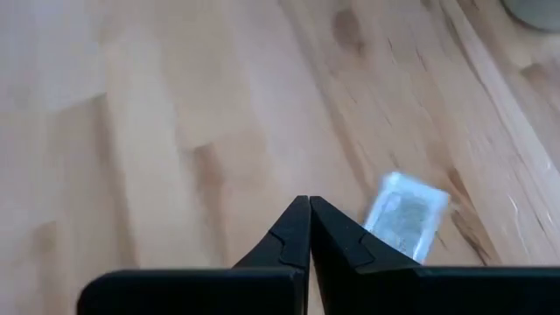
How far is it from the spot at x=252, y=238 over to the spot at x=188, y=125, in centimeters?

around 7.5cm

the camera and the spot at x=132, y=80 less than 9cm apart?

nope

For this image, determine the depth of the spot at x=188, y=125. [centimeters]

around 16.6cm

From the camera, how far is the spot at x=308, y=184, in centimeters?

around 15.1cm

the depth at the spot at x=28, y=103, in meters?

around 0.182m

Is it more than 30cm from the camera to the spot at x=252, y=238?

nope

